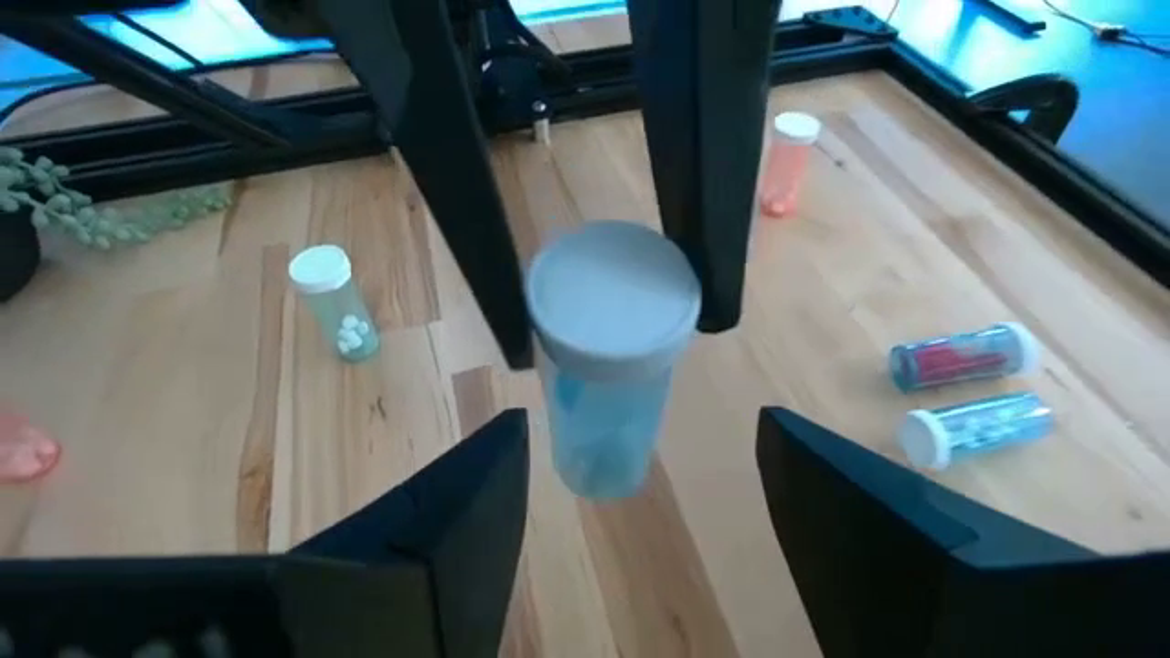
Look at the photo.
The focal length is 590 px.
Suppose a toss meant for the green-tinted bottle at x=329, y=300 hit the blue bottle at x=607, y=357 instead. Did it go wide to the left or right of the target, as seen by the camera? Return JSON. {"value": "right"}
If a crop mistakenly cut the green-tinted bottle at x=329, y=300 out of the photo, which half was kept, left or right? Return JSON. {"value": "right"}
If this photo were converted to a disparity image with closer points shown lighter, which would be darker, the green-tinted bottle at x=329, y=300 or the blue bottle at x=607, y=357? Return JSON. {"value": "the green-tinted bottle"}
